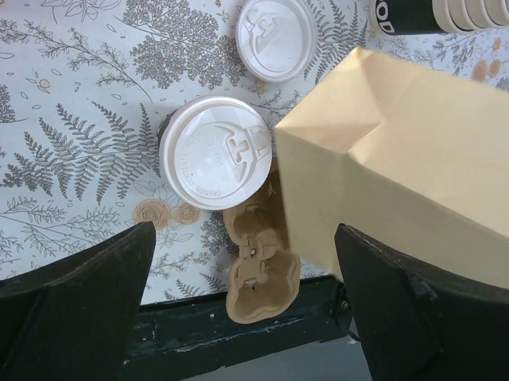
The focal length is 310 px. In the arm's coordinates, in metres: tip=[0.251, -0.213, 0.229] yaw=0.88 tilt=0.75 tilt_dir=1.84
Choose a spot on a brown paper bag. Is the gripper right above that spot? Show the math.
Brown paper bag: pixel (393, 151)
Where the gripper would land: (186, 185)
Gap right in the image ~ 0.112 m
Gap up in the image ~ 0.030 m
Image right, in the arm's axes = (cos(yaw), sin(yaw)) = (cos(0.88), sin(0.88)) = (0.637, 0.771)
Image up, in the arm's axes = (-sin(yaw), cos(yaw)) = (-0.771, 0.637)
Move = gap right * image right + gap up * image up = 0.112 * (0.637, 0.771) + 0.030 * (-0.771, 0.637) = (0.048, 0.105) m
New position = tip + move = (0.251, -0.213) + (0.048, 0.105) = (0.299, -0.108) m
Length of the move = sqrt(0.048**2 + 0.105**2) = 0.115 m
Lined up (within 0.02 m)? 0.115 >= 0.02, so no
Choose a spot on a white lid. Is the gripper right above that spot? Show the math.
White lid: pixel (276, 29)
Where the gripper would land: (186, 185)
Gap right in the image ~ 0.135 m
Gap up in the image ~ 0.135 m
Image right, in the arm's axes = (cos(yaw), sin(yaw)) = (cos(0.88), sin(0.88)) = (0.637, 0.771)
Image up, in the arm's axes = (-sin(yaw), cos(yaw)) = (-0.771, 0.637)
Move = gap right * image right + gap up * image up = 0.135 * (0.637, 0.771) + 0.135 * (-0.771, 0.637) = (-0.018, 0.190) m
New position = tip + move = (0.251, -0.213) + (-0.018, 0.190) = (0.233, -0.023) m
Length of the move = sqrt((-0.018)**2 + 0.190**2) = 0.191 m
Lined up (within 0.02 m)? 0.191 >= 0.02, so no
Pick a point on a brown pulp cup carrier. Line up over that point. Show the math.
Brown pulp cup carrier: pixel (264, 275)
Where the gripper would land: (186, 185)
Gap right in the image ~ 0.138 m
Gap up in the image ~ -0.174 m
Image right, in the arm's axes = (cos(yaw), sin(yaw)) = (cos(0.88), sin(0.88)) = (0.637, 0.771)
Image up, in the arm's axes = (-sin(yaw), cos(yaw)) = (-0.771, 0.637)
Move = gap right * image right + gap up * image up = 0.138 * (0.637, 0.771) + (-0.174) * (-0.771, 0.637) = (0.222, -0.004) m
New position = tip + move = (0.251, -0.213) + (0.222, -0.004) = (0.473, -0.217) m
Length of the move = sqrt(0.222**2 + (-0.004)**2) = 0.222 m
Lined up already (within 0.02 m)? 0.222 >= 0.02, so no
